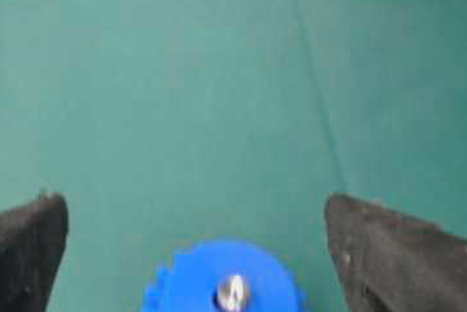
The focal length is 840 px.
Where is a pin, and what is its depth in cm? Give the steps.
Position in the image: (232, 293)
Edges: (217, 289), (248, 299)
Size in pixels = √((248 − 217)² + (299 − 289)²) = 33 px
Real size ≈ 1.2 cm
Depth = focal length × real size / size in pixels = 840 × 1.2 / 33 = 30.5 cm
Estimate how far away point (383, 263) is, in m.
0.121
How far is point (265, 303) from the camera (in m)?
0.302
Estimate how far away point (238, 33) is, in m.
0.430
